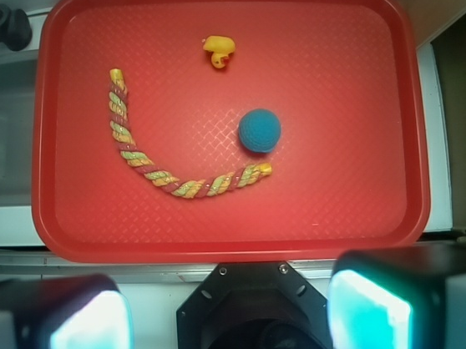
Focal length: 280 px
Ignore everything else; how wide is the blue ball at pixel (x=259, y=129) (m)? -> roughly 0.040 m
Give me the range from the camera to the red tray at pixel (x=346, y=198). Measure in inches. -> roughly 11.2 in
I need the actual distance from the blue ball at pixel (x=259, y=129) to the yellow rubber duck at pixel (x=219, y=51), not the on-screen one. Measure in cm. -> roughly 9.2 cm
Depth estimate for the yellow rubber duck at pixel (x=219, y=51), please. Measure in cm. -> roughly 27.0 cm
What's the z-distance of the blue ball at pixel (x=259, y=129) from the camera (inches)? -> roughly 10.0 in
